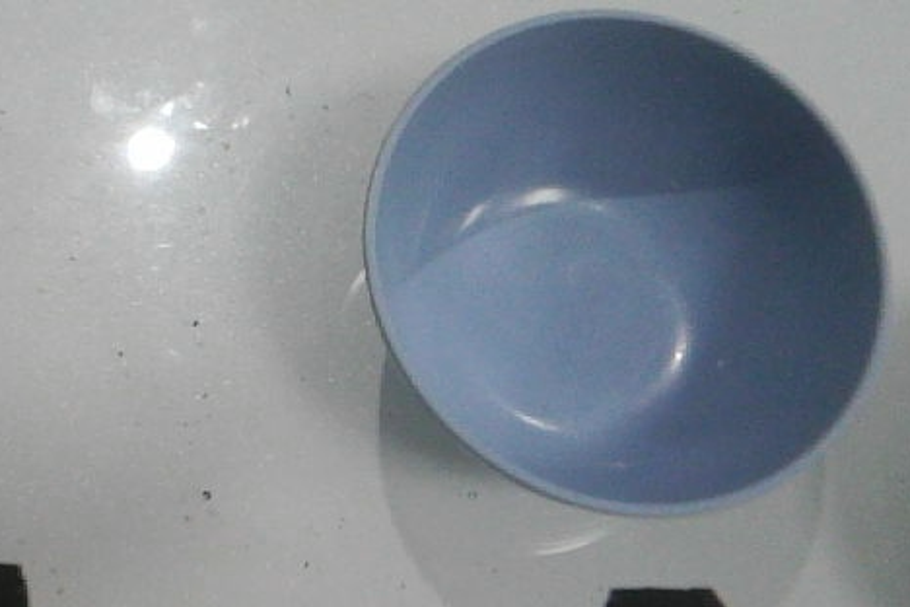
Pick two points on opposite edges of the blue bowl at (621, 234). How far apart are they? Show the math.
Actual size ≈ 13.2 cm
Edge pixels: (366, 263), (881, 263)
Apparent size = 881 − 366 = 515 px
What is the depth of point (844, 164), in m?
0.25
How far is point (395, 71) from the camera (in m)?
0.31
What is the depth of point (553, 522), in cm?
28.0
